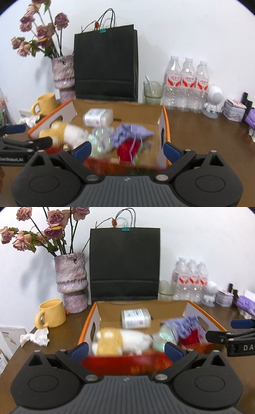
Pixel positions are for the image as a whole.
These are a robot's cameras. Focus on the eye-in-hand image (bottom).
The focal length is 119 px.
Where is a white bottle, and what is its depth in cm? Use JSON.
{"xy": [135, 318], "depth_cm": 33.5}
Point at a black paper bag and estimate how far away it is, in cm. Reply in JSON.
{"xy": [124, 266], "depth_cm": 39.4}
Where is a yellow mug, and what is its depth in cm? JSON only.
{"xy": [52, 313], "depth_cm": 34.6}
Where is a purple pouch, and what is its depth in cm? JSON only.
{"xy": [186, 326], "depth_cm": 25.3}
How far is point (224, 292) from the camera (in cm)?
51.7
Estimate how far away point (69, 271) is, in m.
0.370
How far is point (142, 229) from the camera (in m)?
0.336
